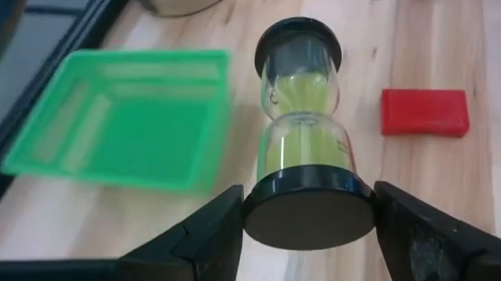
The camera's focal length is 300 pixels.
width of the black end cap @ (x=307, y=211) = 4.0 centimetres
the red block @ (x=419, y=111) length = 6.3 centimetres
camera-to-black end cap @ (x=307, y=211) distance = 9.2 centimetres
